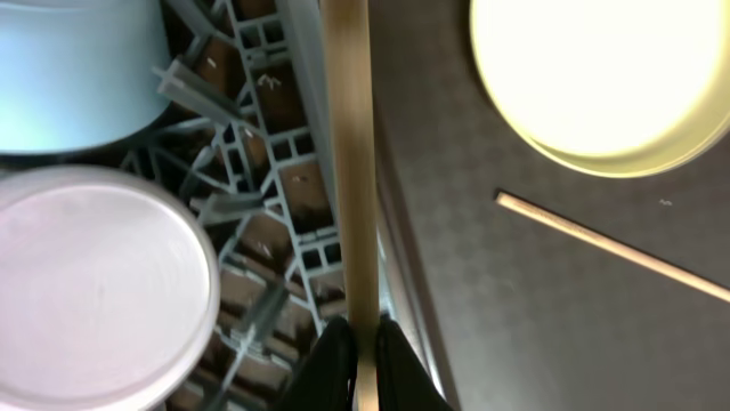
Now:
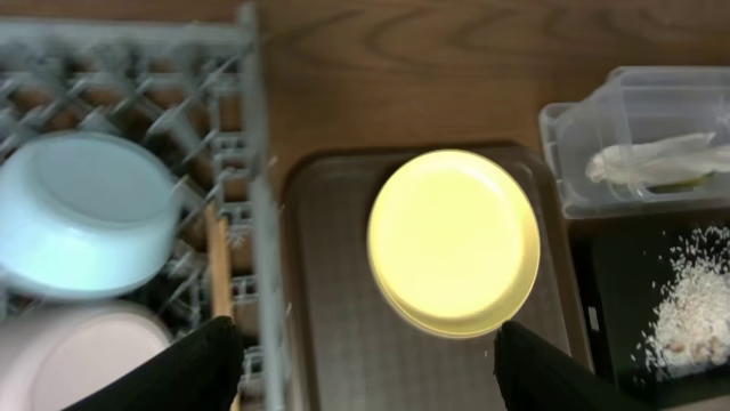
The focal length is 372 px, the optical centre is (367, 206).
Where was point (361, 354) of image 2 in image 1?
[478, 221]
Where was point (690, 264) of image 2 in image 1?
out of view
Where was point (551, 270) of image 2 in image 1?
out of view
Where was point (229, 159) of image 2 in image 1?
out of view
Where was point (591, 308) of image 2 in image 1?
out of view
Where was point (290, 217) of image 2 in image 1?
hidden
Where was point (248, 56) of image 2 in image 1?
out of view
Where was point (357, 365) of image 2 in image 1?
[475, 237]
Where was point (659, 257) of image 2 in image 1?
out of view
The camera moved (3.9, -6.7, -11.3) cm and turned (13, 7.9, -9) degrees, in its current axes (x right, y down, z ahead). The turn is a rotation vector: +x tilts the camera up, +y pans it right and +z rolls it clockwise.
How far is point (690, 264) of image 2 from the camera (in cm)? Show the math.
Same point in image 1: out of view, so can't triangulate
Depth ~ 45.4 cm
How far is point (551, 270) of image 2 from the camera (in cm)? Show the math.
Same point in image 1: out of view, so can't triangulate
Depth ~ 41.1 cm
